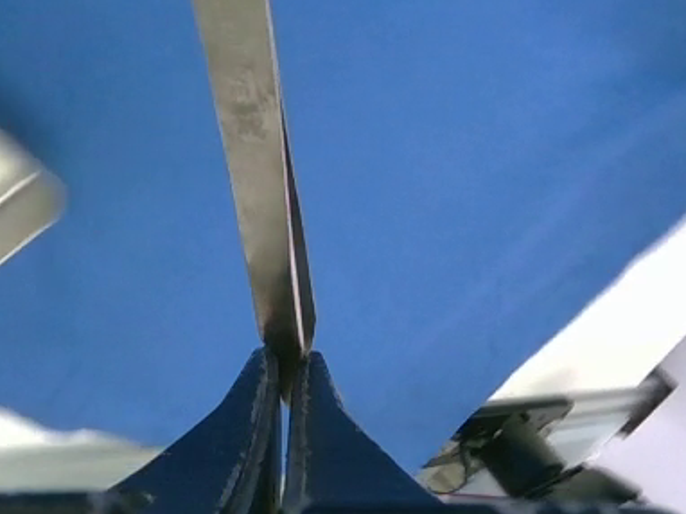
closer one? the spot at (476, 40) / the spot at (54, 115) The spot at (54, 115).
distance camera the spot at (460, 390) 55.7 centimetres.
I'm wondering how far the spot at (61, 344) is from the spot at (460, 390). 33.2 centimetres.
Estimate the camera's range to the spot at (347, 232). 36.9 centimetres.
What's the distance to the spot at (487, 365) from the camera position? 55.3 centimetres.
